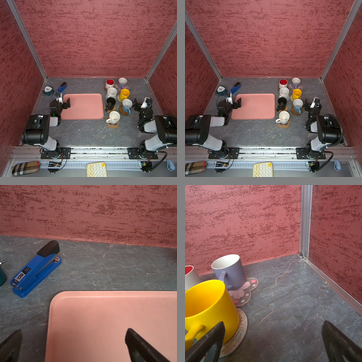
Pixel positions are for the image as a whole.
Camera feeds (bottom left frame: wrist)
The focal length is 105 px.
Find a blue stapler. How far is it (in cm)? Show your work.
Position in the image: (36, 272)
Edge pixels: (13, 291), (59, 247)
Apparent size = sqrt((59 - 13)^2 + (291 - 247)^2) = 64 px
True size: about 14.7 cm
Depth = focal length * true size / apparent size = 105 * 14.7 / 64 = 24.1 cm
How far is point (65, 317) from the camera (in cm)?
19.8
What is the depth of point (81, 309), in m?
0.21
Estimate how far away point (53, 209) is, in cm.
36.9
